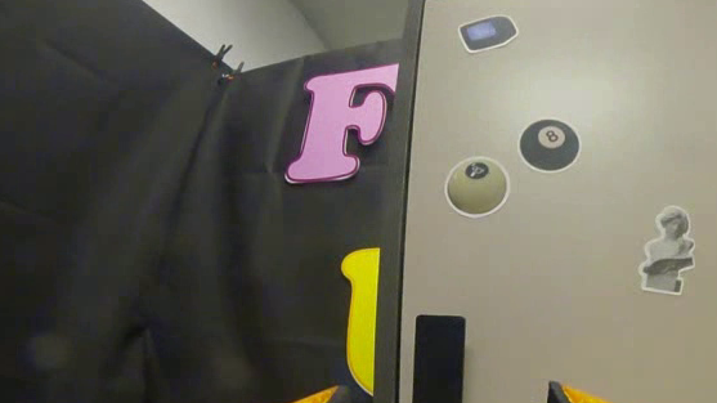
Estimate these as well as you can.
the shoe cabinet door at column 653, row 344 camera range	0.20 metres.
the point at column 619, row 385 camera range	0.20 metres.
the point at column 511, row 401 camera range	0.22 metres.
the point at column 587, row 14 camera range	0.30 metres.
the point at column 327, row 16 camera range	2.46 metres.
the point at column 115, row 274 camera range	0.96 metres.
